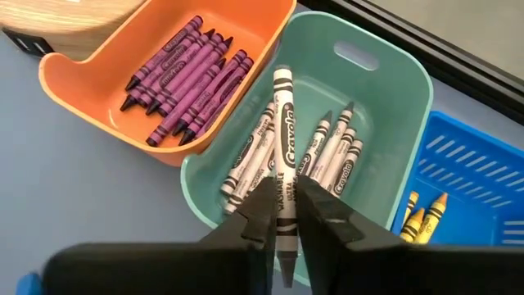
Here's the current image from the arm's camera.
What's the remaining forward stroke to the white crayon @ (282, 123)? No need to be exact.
11 millimeters or so.
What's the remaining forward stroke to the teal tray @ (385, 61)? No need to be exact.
94 millimeters or so.
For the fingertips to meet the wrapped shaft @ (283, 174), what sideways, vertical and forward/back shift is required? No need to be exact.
2 millimeters to the left, 10 millimeters up and 3 millimeters back from the fingertips.
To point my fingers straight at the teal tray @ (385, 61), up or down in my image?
Up, as the camera sees it.
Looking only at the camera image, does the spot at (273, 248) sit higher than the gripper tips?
No.
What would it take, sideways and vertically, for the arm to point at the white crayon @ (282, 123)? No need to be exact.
The move is 2 millimeters to the left and 26 millimeters up.
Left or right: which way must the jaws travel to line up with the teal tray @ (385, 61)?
The teal tray @ (385, 61)? right.
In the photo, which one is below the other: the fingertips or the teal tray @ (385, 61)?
The fingertips appear below the teal tray @ (385, 61) in the photo.
